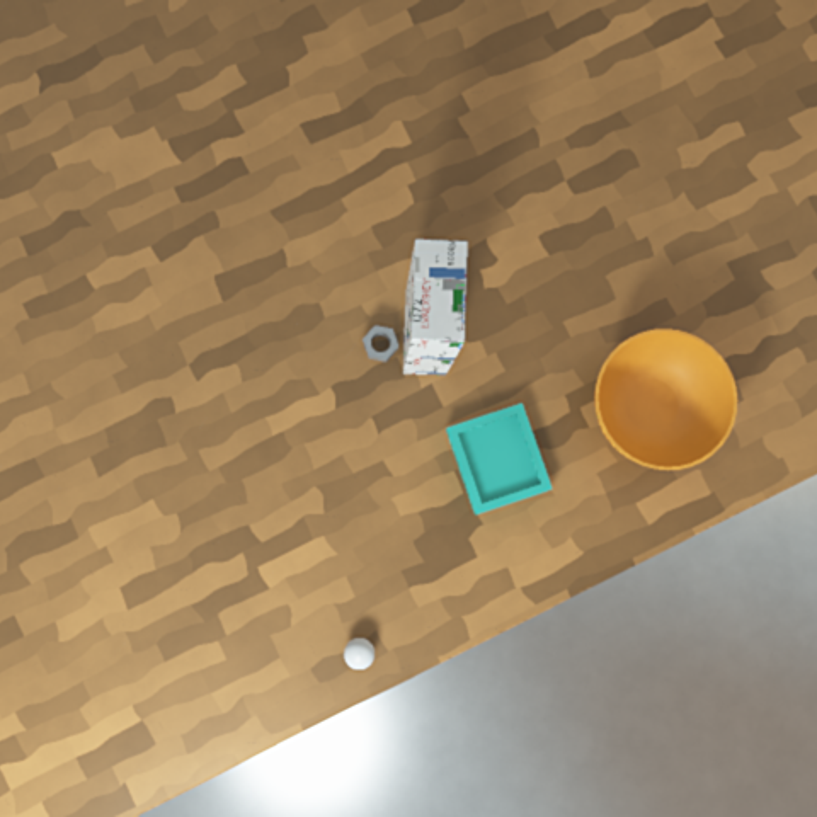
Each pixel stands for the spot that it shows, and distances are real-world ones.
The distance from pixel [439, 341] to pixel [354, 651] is 332 mm.
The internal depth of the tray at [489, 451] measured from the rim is 8 mm.
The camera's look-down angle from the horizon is 83°.
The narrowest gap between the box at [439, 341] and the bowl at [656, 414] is 143 mm.
